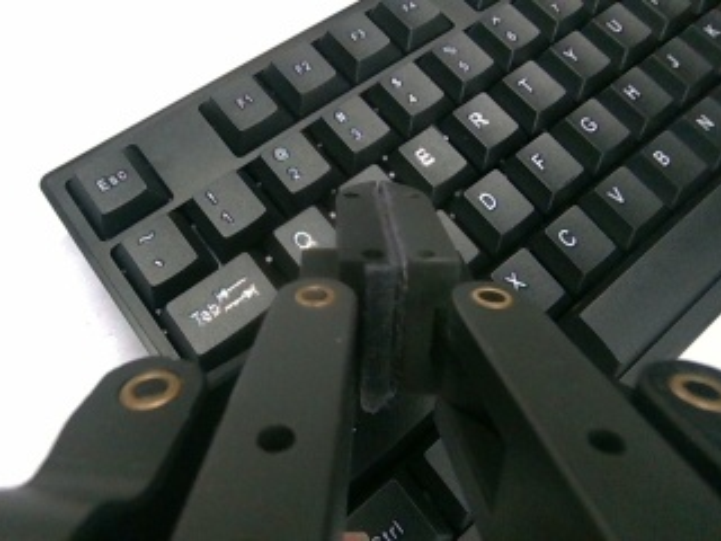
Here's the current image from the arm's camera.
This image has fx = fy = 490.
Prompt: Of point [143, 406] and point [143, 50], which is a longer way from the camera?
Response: Point [143, 50]

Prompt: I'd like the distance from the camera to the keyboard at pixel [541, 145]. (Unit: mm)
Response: Roughly 127 mm

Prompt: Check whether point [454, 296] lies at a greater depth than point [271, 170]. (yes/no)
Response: No

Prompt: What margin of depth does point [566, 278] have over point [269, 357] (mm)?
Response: Roughly 52 mm

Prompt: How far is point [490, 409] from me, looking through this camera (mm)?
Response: Roughly 65 mm

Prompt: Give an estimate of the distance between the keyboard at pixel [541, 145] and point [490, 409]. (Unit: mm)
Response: Roughly 85 mm

